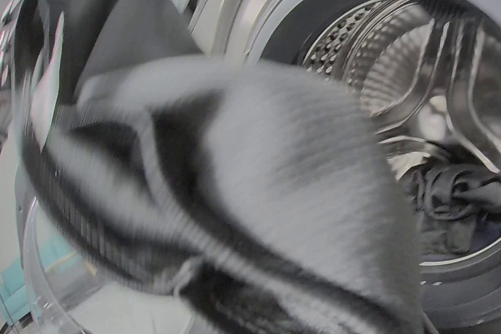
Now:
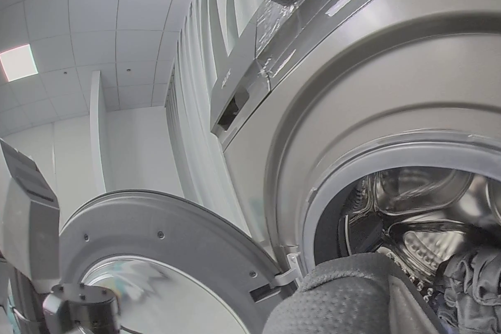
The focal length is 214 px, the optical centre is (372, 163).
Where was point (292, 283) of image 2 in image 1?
hidden
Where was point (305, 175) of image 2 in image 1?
[244, 49]
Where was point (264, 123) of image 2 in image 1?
[216, 12]
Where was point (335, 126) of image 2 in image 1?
out of view
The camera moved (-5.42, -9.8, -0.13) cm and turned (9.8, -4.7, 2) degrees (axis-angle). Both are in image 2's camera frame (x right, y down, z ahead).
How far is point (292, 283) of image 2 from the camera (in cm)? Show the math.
In image 1: hidden, so can't triangulate
Estimated depth: about 27.4 cm
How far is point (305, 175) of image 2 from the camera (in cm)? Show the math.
In image 1: (244, 49)
Lens distortion: too large to triangulate
Estimated depth: about 22.9 cm
